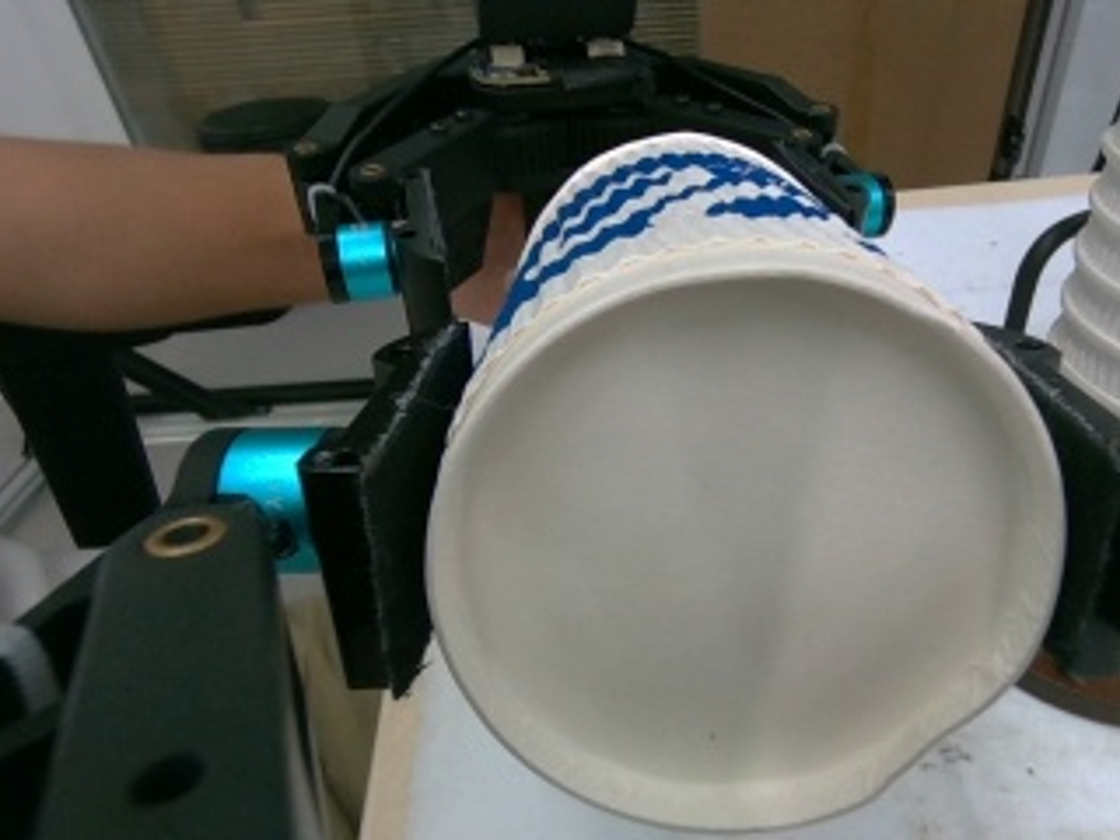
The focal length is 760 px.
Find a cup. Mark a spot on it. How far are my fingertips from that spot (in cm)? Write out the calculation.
Where the fingertips would meet: at (707, 463), depth ≈ 11.2 cm
Cup: at (747, 579), depth ≈ 8.0 cm
Forward = object depth − fingertip depth = 8.0 − 11.2 = -3.2 cm
Right of the fingertips ≈ 0.2 cm
Down from the fingertips ≈ 1.0 cm
Distance = √(forward² + right² + down²) = √((-3.2)² + 0.2² + 1.0²) = 3.4 cm
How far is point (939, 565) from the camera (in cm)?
7.9
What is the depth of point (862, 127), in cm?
186.4
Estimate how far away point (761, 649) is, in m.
0.083
